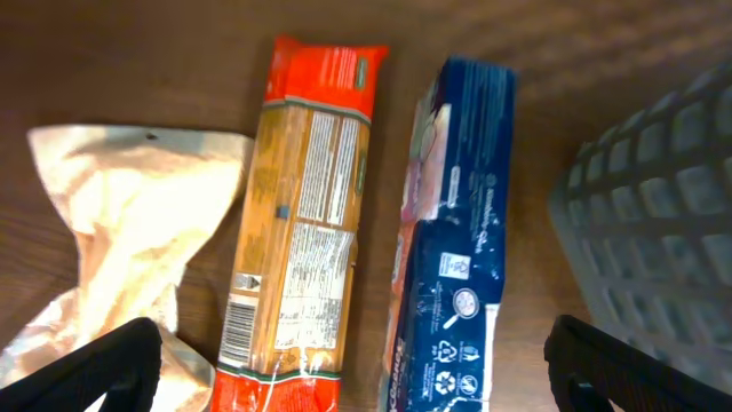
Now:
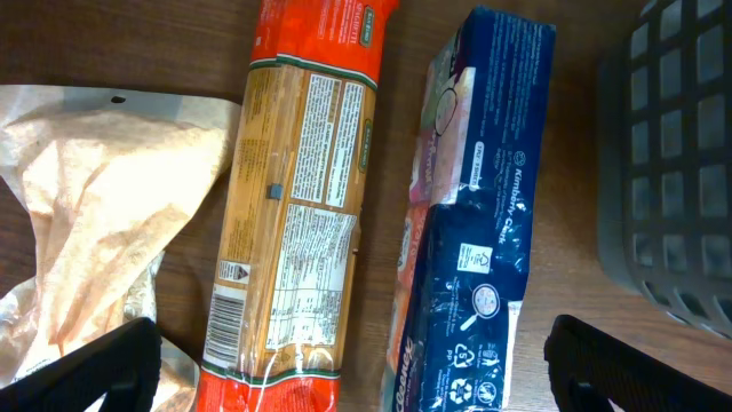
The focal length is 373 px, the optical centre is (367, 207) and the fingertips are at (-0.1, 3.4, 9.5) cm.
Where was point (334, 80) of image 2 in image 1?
[333, 118]
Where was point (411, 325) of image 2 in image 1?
[402, 327]
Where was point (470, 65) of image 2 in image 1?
[446, 103]
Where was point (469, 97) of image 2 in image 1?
[446, 130]
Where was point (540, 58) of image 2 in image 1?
[505, 97]
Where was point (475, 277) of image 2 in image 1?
[455, 282]
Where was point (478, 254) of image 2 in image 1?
[458, 262]
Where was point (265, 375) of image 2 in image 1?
[274, 373]
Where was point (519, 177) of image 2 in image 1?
[491, 196]
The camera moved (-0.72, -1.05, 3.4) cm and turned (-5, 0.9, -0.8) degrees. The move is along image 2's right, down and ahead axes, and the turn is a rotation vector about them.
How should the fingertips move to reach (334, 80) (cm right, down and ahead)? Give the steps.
Same point in image 1: (333, 118)
Lens distortion: small
Without the rotation = (333, 118) rotated by (5, -0.9, 0.8) degrees = (328, 82)
Disparity in x = 328 - 334 = -6 px, too small to triangulate
Depth by eye ≈ 22.0 cm
Right of the camera = (x - centre x) * depth / focal length = (334 - 367) * 22.0 / 373 = -1.9 cm
Down from the camera = (y - centre y) * depth / focal length = (80 - 207) * 22.0 / 373 = -7.5 cm
Offset = (right, down, depth) - fingertips = (-1.9, -7.5, 22.0) - (-0.1, 3.4, 9.5) = (-1.8, -10.9, 12.5) cm
Would closing now pinch that exact spot? no
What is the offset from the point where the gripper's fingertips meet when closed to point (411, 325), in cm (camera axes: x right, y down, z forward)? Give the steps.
Same point in image 1: (402, 327)
Lens distortion: small
Without the rotation = (402, 327) rotated by (5, -0.9, 0.8) degrees = (394, 292)
Disparity in y = 292 - 325 = -33 px
Pixels from centre = 292 - 207 = 85 px
Depth = (focal length * move down - pixels from centre * move ahead) / disparity = (373 * (-1.05) - 85 * 3.4) / (-33) = (-391.65 - 289) / (-33) = -680.65 / (-33) = 20.6 cm
Right of the camera = (x - centre x) * depth / focal length = (411 - 367) * 20.6 / 373 = 2.4 cm
Down from the camera = (y - centre y) * depth / focal length = (325 - 207) * 20.6 / 373 = 6.5 cm
Offset = (right, down, depth) - fingertips = (2.4, 6.5, 20.6) - (-0.1, 3.4, 9.5) = (2.5, 3.1, 11.1) cm
Would closing now pinch that exact spot? no
